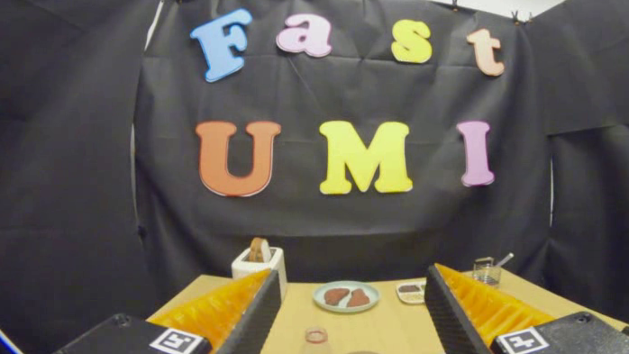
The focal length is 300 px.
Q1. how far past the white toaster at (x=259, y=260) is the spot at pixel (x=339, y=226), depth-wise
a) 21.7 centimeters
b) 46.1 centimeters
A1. a

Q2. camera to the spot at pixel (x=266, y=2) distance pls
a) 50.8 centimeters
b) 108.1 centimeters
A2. b

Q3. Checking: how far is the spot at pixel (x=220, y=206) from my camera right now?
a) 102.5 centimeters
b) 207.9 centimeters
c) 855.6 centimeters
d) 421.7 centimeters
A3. a

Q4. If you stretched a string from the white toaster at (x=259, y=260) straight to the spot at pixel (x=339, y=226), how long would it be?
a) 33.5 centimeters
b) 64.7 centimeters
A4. a

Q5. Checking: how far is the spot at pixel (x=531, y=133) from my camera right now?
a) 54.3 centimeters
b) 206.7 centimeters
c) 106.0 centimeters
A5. c

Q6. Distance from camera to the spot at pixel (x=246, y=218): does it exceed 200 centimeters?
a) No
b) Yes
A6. a

